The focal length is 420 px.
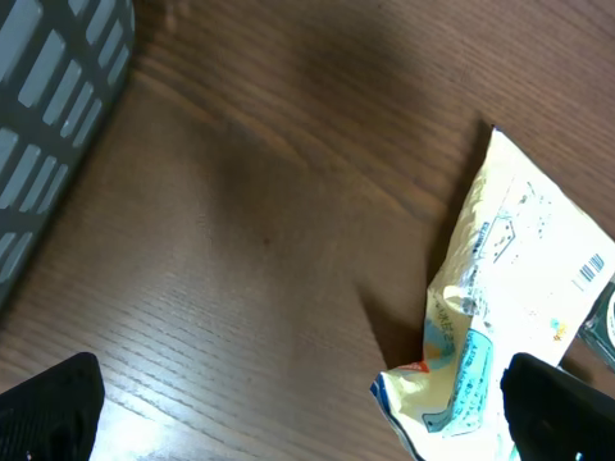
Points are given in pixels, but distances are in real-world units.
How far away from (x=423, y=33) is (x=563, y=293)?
199 mm

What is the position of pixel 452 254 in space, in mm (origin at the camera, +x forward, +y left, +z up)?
(257, -89, -15)

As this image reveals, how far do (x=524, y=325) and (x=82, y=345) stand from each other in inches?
10.57

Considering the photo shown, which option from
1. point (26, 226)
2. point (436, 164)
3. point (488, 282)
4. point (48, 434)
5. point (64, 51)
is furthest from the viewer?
point (436, 164)

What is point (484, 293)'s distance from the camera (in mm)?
240

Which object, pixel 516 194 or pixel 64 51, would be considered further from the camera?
pixel 516 194

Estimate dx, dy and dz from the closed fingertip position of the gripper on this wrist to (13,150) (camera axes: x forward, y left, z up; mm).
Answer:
(48, 101, 62)

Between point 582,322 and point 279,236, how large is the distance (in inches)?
8.03

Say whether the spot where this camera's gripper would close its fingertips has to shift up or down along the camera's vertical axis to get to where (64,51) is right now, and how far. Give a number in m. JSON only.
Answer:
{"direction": "up", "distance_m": 0.098}

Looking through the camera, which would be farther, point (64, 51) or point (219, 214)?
point (219, 214)

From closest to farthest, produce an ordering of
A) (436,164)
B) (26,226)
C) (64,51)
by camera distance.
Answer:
(64,51), (26,226), (436,164)

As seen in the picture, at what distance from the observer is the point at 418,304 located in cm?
28.4

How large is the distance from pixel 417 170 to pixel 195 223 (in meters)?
0.15

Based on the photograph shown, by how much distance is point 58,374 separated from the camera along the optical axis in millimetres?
81

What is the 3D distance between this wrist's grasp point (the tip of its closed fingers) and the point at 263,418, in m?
0.19

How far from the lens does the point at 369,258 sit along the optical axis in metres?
0.28

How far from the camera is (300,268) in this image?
270 mm

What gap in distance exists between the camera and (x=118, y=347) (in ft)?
0.81

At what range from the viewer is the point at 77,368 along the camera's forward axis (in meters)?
0.09

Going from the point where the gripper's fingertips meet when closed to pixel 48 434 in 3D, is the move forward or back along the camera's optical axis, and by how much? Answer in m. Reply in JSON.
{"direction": "back", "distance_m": 0.017}

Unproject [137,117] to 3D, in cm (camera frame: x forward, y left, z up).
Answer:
(25.6, 10.6, 7.1)

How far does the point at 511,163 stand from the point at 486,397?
0.14 m

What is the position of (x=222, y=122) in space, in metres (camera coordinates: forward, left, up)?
(0.266, 0.055, 0.069)

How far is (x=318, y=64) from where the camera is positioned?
280 millimetres

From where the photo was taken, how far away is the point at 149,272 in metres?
0.25

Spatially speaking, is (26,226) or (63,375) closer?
(63,375)

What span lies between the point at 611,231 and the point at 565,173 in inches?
2.28
